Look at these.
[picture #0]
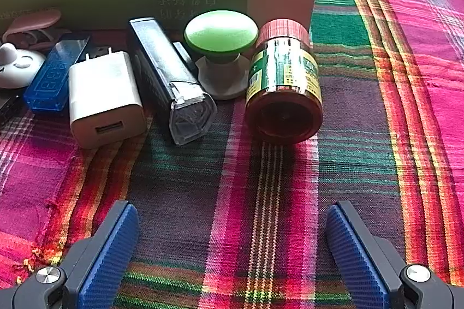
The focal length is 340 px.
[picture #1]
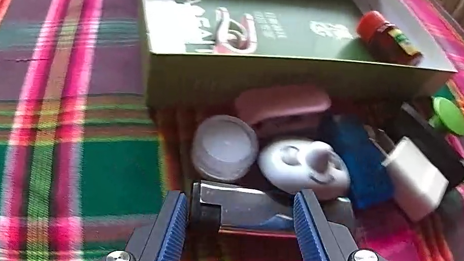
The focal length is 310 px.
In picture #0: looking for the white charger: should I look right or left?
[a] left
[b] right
a
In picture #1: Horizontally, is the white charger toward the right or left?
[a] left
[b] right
b
